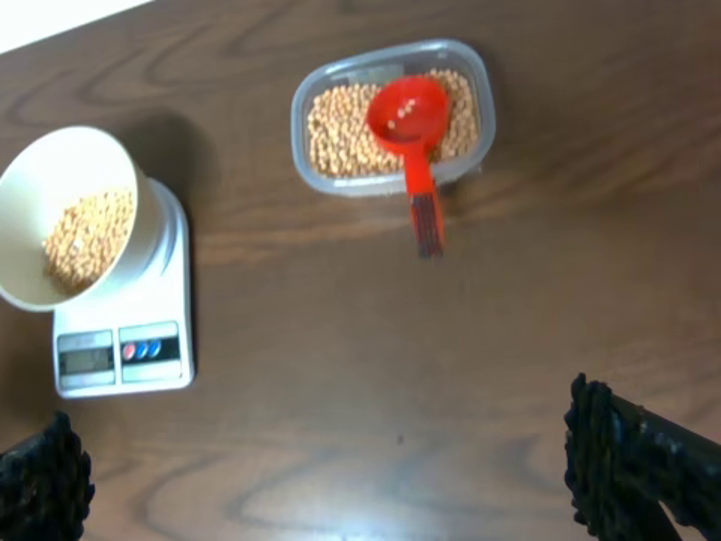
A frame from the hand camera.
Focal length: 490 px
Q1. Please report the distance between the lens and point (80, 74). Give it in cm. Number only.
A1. 56.4

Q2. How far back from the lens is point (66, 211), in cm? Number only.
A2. 46.6

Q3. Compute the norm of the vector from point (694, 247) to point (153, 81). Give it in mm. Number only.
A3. 549

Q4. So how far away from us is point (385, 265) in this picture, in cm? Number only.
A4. 44.0

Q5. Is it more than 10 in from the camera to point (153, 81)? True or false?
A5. true

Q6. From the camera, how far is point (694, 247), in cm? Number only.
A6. 40.0

